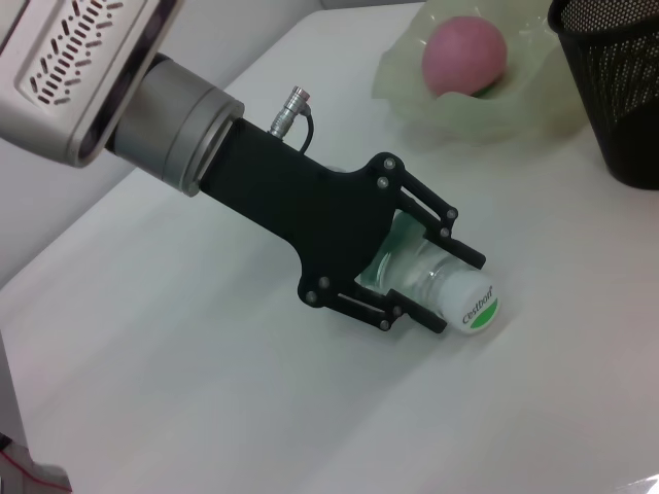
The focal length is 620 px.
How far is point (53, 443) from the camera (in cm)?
49.0
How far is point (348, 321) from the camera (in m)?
0.406
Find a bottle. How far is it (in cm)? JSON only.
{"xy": [410, 267], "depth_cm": 33.6}
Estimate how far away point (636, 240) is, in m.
0.331
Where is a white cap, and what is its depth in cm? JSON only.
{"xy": [467, 297], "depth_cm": 32.3}
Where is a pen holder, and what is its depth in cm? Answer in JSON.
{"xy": [610, 36], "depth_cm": 28.8}
